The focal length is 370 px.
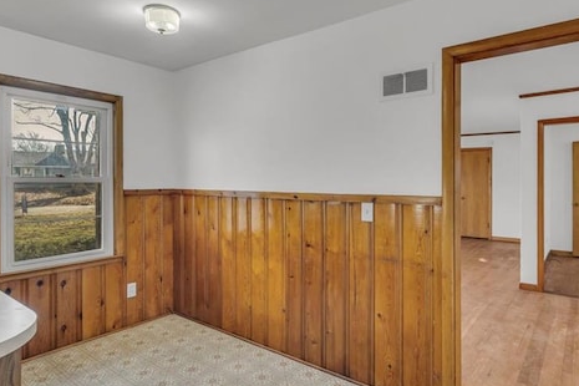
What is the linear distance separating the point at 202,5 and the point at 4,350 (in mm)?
2020

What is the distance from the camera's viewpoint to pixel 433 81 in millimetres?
2129

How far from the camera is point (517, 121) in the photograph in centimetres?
629

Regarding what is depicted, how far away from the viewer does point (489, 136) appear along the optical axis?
311 inches

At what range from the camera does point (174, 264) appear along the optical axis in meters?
3.75

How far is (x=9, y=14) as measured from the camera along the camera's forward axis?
240 centimetres

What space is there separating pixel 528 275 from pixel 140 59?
4964mm

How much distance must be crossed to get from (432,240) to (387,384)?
0.96 metres

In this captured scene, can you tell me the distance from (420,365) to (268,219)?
1440 millimetres

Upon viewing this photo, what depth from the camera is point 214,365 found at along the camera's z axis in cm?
272

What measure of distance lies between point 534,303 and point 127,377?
160 inches

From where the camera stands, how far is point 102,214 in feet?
10.8

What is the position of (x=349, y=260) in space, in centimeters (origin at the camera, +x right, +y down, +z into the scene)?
(41, 45, 253)

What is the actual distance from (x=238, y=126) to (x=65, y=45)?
1502mm

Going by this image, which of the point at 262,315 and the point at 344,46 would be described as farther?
the point at 262,315

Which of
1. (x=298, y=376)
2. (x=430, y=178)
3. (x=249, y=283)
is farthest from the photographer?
(x=249, y=283)

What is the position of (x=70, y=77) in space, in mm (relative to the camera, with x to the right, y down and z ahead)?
(-1773, -936, 2991)

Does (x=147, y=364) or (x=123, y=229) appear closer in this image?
(x=147, y=364)

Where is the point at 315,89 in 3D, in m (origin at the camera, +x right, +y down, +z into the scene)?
(0.19, -0.75, 2.65)

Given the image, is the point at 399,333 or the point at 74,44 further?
the point at 74,44

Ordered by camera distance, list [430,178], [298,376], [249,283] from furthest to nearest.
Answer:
[249,283]
[298,376]
[430,178]

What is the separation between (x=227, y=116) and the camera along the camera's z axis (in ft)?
10.6

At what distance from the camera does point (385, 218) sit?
2348 millimetres
